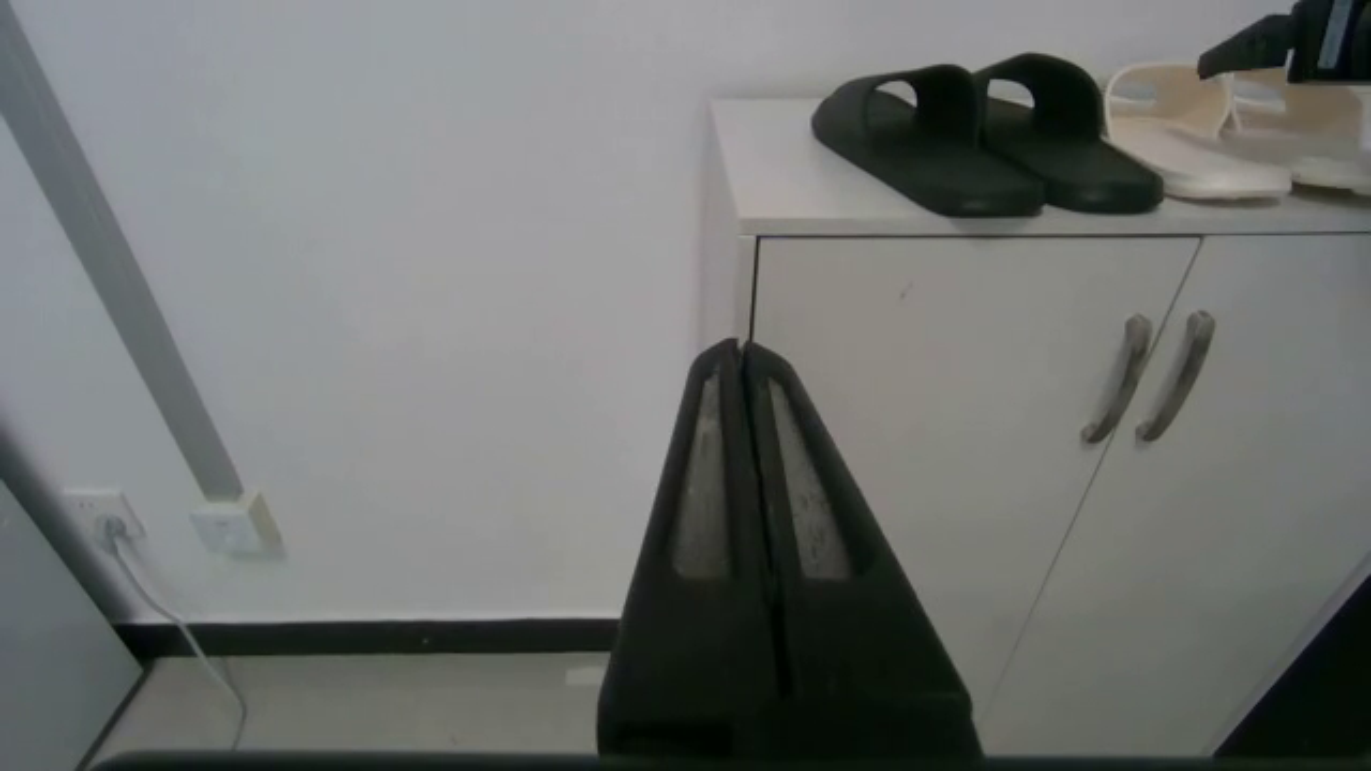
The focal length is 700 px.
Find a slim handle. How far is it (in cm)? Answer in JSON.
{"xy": [1153, 427], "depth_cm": 37.1}
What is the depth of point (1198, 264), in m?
0.325
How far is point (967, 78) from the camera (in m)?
0.362
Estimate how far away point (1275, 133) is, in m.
0.373
